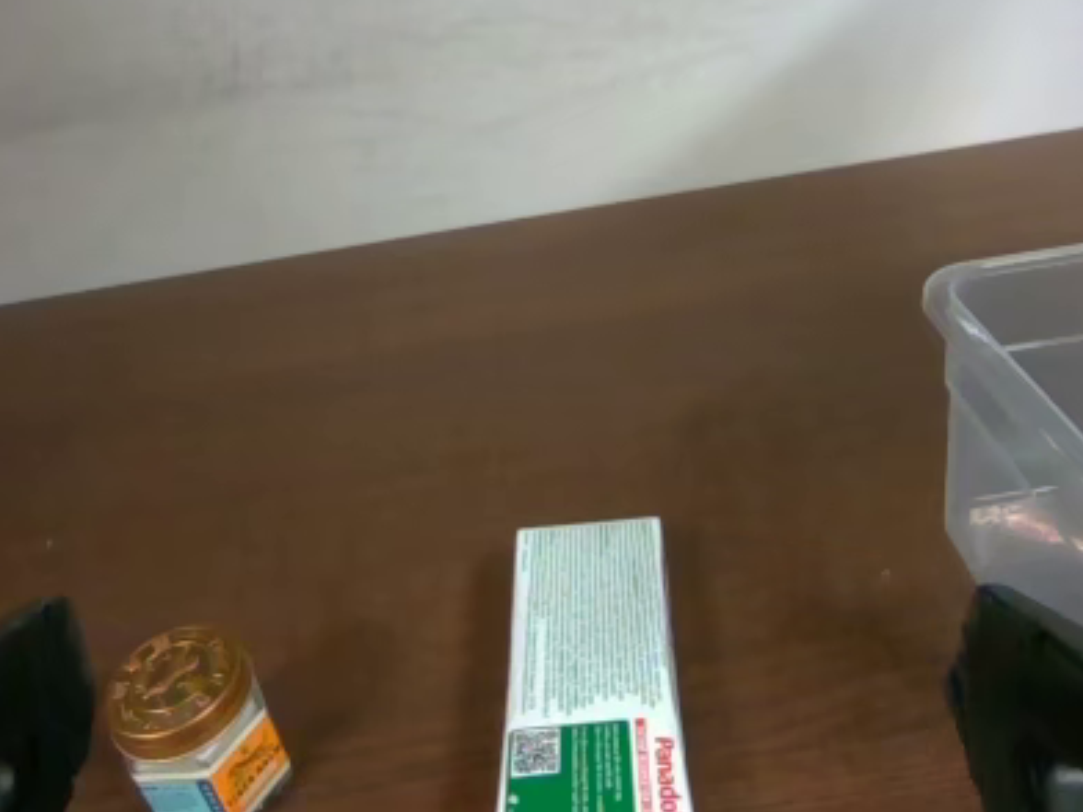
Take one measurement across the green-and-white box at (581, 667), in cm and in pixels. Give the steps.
True span ≈ 4.8 cm
Opposite edges: (512, 667), (672, 667)
Span in pixels = 672 - 512 = 160 px
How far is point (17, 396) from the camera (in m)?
0.52
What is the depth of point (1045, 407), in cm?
22.6
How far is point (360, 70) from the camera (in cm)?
57.8
